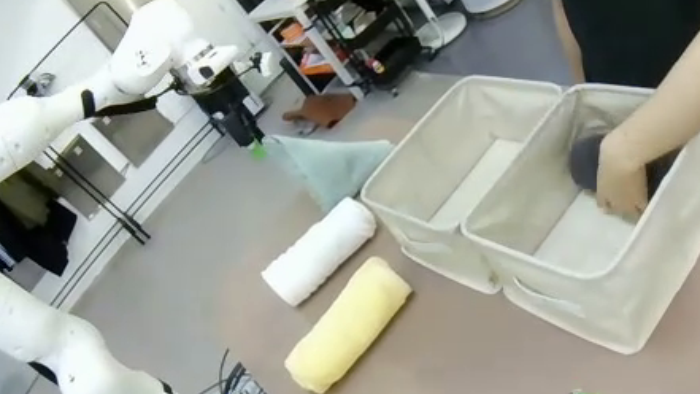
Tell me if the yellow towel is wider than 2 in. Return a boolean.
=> True
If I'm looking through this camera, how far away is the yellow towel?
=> Approximately 32.6 in
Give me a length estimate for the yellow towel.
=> Approximately 8.3 in
